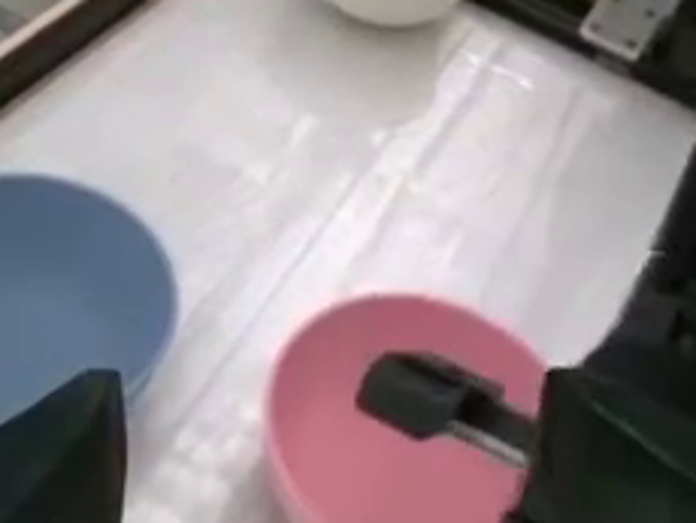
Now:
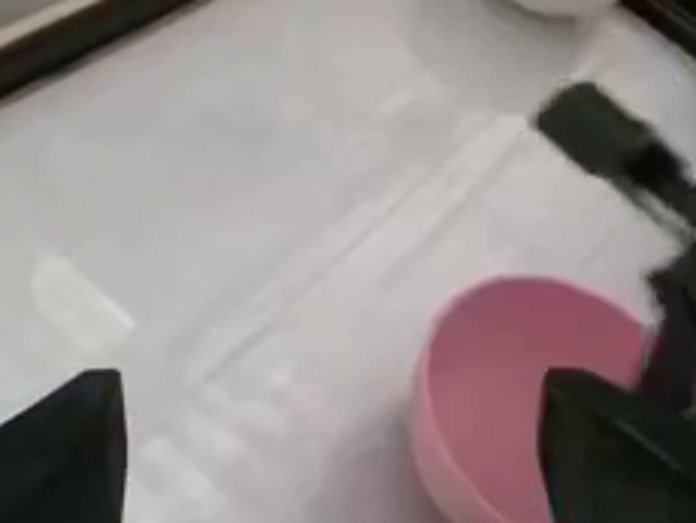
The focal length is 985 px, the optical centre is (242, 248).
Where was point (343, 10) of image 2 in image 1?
[192, 61]
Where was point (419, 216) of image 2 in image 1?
[296, 255]
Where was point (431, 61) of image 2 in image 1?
[288, 95]
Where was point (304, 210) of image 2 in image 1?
[178, 273]
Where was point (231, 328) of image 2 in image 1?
hidden
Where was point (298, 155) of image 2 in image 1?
[164, 218]
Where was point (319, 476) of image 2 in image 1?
out of view
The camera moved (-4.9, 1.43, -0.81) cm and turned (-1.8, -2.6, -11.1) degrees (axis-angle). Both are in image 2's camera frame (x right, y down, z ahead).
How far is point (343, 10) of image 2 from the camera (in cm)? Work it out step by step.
In image 1: (192, 61)
Lens distortion: small
With the camera's turn undone = (192, 61) rotated by (1.8, 2.6, 11.1) degrees = (276, 27)
Disparity in x = 276 - 343 = -67 px
Pixels from centre = 276 - 242 = 34 px
Depth = (focal length · move right - pixels from centre · move ahead) / disparity = (985 · (-4.9) - 34 · (-0.81)) / (-67) = (-4826.5 - (-27.54)) / (-67) = -4798.96 / (-67) = 71.6 cm
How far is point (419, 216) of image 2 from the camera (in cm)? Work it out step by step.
In image 1: (296, 255)
Lens distortion: small
With the camera's turn undone = (296, 255) rotated by (1.8, 2.6, 11.1) degrees = (341, 239)
Disparity in x = 341 - 419 = -78 px
Pixels from centre = 341 - 242 = 99 px
Depth = (focal length · move right - pixels from centre · move ahead) / disparity = (985 · (-4.9) - 99 · (-0.81)) / (-78) = (-4826.5 - (-80.19)) / (-78) = -4746.31 / (-78) = 60.9 cm
